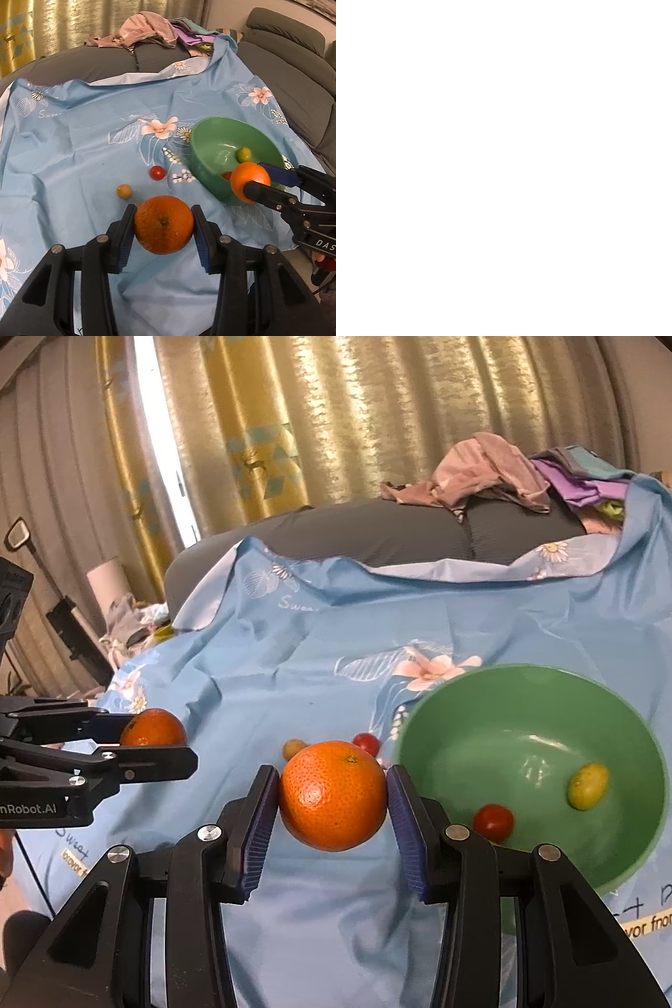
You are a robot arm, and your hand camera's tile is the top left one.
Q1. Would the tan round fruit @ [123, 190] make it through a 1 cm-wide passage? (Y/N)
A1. N.

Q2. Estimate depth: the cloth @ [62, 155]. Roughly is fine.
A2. 28 cm.

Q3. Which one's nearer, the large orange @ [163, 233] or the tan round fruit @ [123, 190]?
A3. The large orange.

